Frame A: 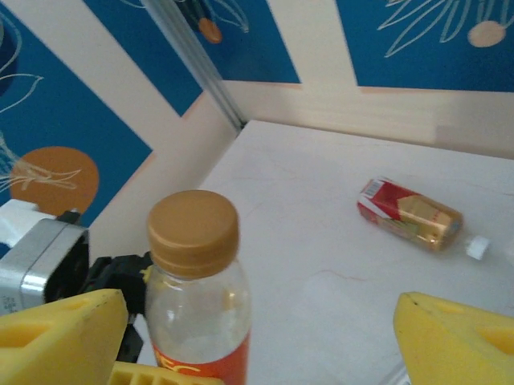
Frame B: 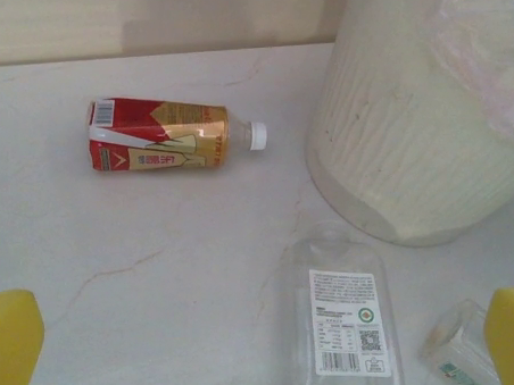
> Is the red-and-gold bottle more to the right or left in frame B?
Left
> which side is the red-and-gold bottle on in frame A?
Right
